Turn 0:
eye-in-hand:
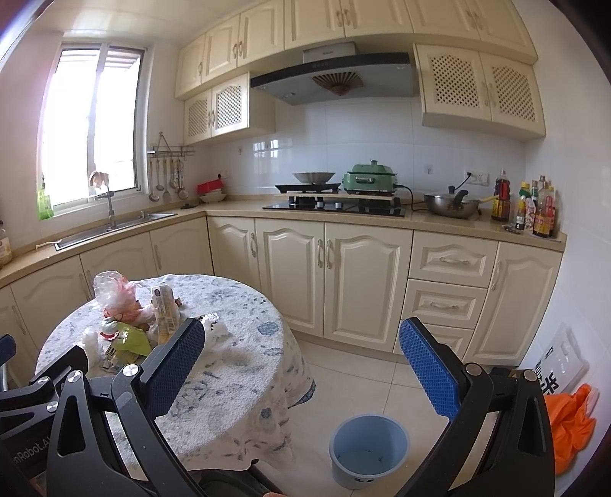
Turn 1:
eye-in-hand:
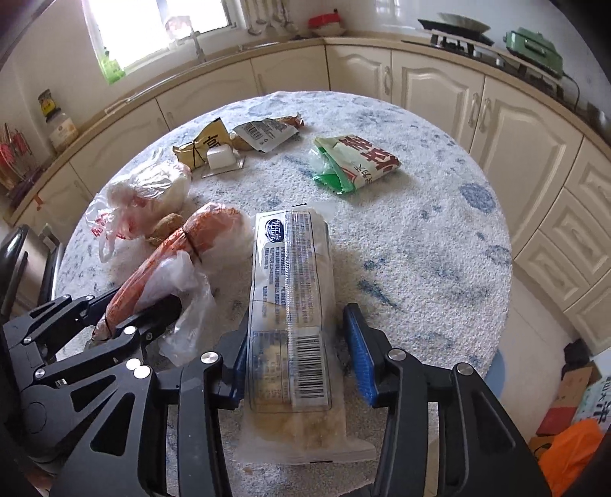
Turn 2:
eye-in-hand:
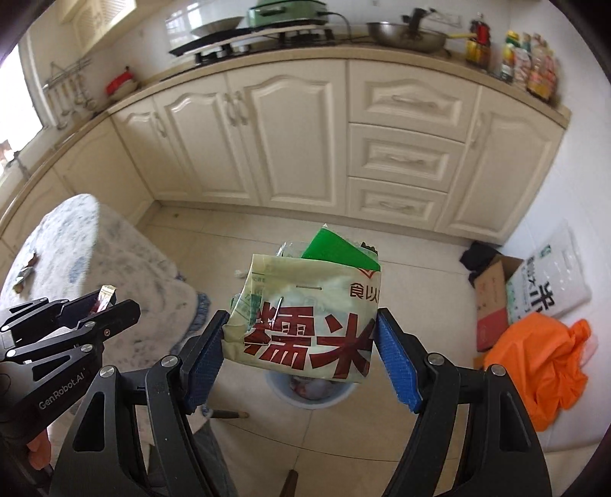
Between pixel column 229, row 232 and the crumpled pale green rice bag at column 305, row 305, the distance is 1048 mm.
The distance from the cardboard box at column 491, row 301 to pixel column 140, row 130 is 1618 mm.
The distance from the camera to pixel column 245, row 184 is 970 mm.
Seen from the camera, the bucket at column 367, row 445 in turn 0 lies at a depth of 592 mm.
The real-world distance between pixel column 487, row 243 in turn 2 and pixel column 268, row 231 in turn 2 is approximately 1011 mm.
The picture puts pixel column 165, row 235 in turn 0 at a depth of 1105 mm.
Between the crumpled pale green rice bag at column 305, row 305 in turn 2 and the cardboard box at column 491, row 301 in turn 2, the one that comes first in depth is the crumpled pale green rice bag.
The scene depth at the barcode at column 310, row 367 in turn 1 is 82 mm.
